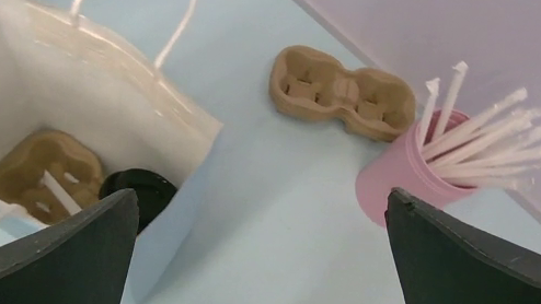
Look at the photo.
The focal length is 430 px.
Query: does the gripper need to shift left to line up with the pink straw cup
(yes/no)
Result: No.
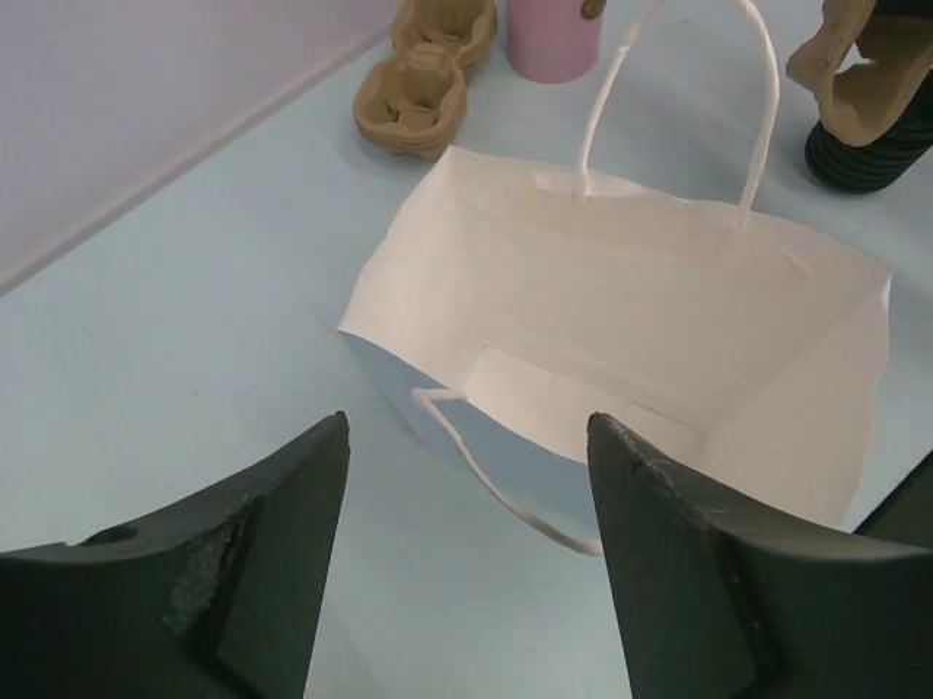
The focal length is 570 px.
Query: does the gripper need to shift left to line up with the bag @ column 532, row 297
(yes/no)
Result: No.
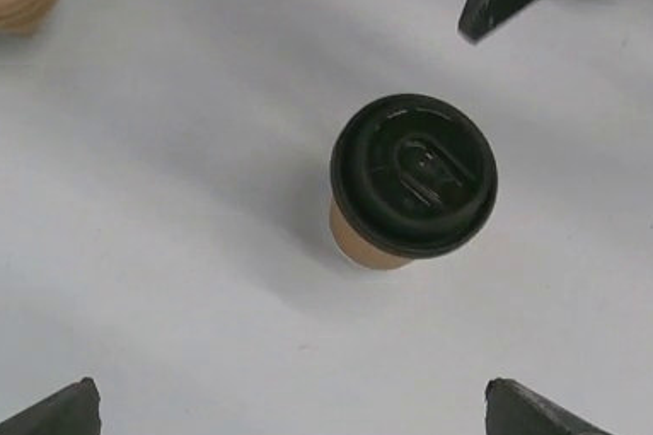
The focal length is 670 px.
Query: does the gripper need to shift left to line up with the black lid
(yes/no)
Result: No.
